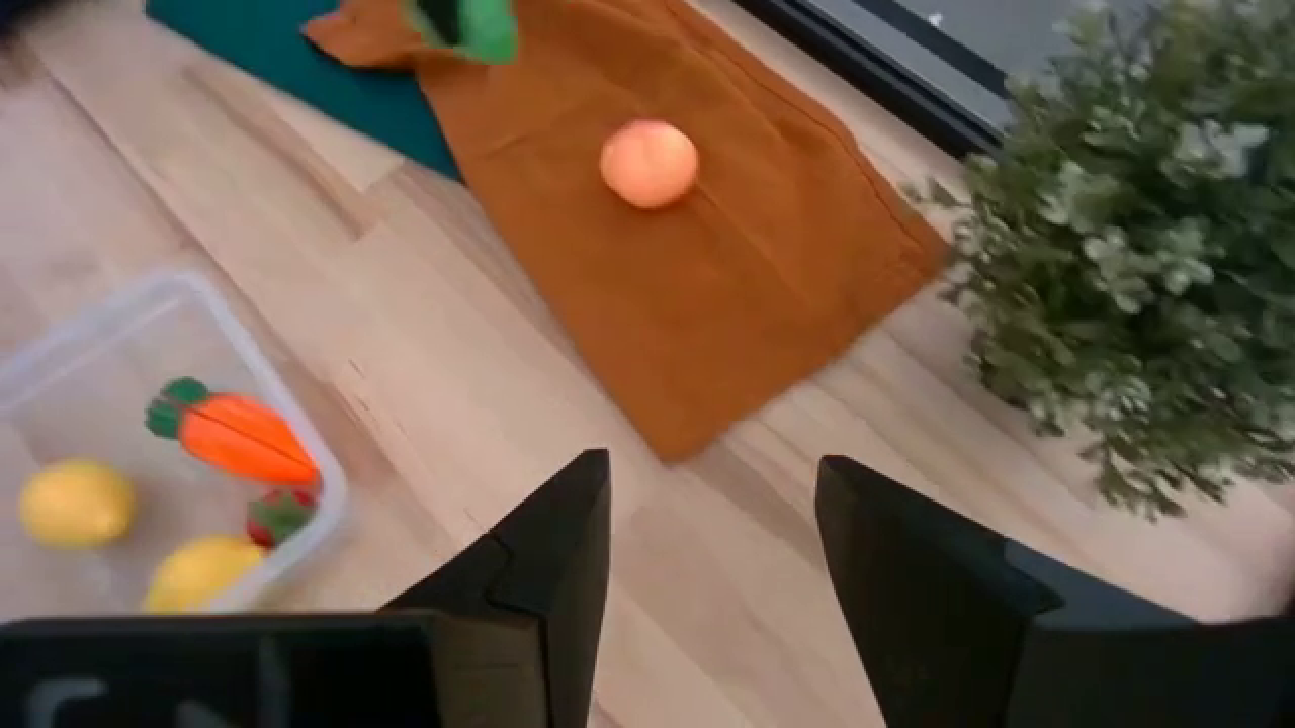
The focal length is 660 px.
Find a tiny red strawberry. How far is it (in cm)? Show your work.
Position in the image: (274, 520)
Edge pixels: (249, 535), (296, 500)
Size in the image = √((296 − 249)² + (535 − 500)²) = 59 px
Actual size ≈ 2.8 cm
Depth = focal length × actual size / size in the image = 660 × 2.8 / 59 = 31.3 cm
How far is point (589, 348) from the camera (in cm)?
38.3
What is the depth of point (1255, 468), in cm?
23.9
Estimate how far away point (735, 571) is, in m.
0.342
